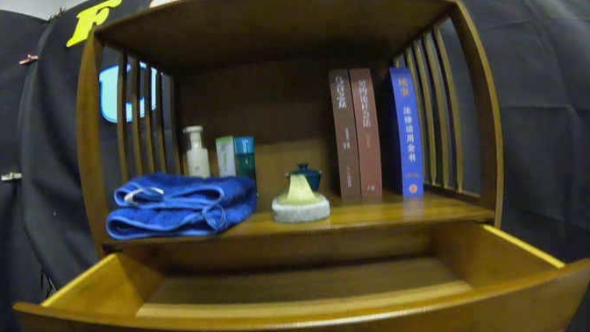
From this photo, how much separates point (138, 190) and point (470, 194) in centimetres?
45.7

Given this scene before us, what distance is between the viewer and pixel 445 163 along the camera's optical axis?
0.449 meters

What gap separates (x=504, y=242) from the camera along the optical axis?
0.815 feet

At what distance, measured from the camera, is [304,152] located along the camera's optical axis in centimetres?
65.5

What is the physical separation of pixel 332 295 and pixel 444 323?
0.222 m

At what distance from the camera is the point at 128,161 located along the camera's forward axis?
411 millimetres

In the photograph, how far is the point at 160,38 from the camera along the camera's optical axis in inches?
16.59

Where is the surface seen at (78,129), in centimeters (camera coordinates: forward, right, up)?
(30.1, -28.2, 7.9)

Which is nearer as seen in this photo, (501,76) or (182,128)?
(182,128)

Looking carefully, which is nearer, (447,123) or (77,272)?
(447,123)

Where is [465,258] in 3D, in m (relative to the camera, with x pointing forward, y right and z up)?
(0.333, 0.242, -0.135)

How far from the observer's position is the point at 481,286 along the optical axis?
279 millimetres

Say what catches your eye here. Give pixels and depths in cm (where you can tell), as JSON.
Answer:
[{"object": "pulled-out drawer", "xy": [305, 318], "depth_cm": 14.1}, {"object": "countertop", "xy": [378, 214]}, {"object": "folded blue towel", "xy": [180, 206], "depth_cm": 31.6}, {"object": "wooden cabinet", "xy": [291, 135], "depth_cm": 65.6}]

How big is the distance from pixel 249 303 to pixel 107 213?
0.789 feet

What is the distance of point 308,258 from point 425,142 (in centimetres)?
33.3

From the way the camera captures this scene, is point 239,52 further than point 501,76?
No

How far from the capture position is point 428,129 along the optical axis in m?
0.498

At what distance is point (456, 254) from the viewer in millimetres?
357
